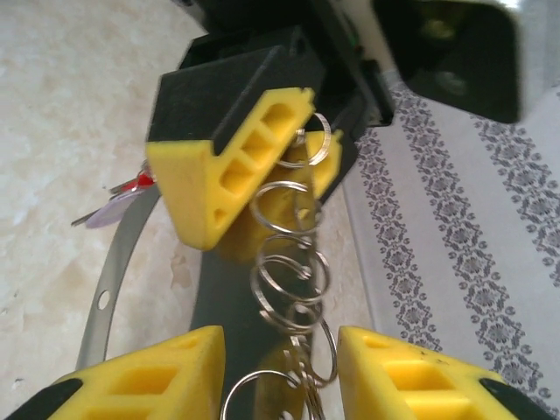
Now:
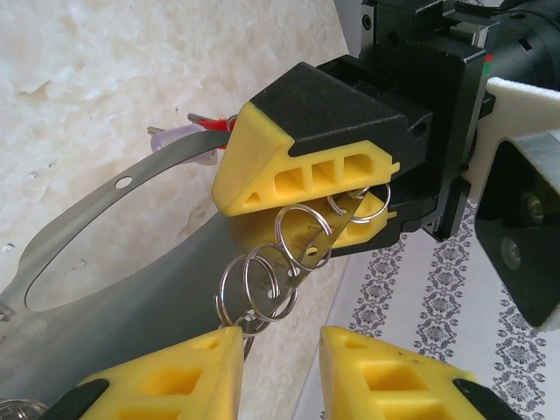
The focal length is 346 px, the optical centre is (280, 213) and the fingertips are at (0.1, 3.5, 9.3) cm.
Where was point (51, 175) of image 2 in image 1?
[21, 303]
